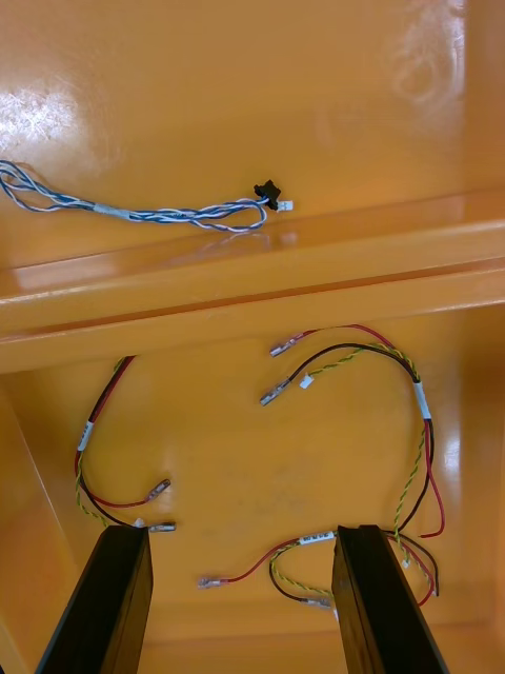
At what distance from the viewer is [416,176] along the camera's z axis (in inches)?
8.01

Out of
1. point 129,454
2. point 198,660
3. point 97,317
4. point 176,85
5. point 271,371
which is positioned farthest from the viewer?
point 198,660

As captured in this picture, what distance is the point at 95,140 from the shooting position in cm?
20.3

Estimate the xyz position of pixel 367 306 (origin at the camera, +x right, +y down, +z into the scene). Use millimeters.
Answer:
(49, -12, 162)

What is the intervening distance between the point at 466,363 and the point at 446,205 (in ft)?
0.32

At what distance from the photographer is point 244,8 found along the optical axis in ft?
0.60

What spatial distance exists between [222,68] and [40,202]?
0.368 feet

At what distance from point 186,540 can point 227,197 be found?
9.08 inches

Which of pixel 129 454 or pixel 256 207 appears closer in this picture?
pixel 256 207

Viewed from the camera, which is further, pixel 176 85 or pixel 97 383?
pixel 97 383

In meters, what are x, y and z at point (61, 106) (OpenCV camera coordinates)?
(-0.088, -0.111, 0.198)

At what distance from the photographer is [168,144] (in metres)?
0.20

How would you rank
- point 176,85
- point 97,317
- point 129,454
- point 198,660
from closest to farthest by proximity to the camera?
point 97,317
point 176,85
point 129,454
point 198,660

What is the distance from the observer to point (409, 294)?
0.524 ft

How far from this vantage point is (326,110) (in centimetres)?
19.5

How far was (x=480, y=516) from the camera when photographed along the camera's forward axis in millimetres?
275

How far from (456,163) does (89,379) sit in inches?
9.07

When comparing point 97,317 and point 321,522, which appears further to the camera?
point 321,522

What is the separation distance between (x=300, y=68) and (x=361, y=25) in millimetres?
31

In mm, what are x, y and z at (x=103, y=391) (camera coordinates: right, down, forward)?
(-85, 33, 252)

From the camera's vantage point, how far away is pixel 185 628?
1.056 feet

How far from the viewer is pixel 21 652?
0.24 m
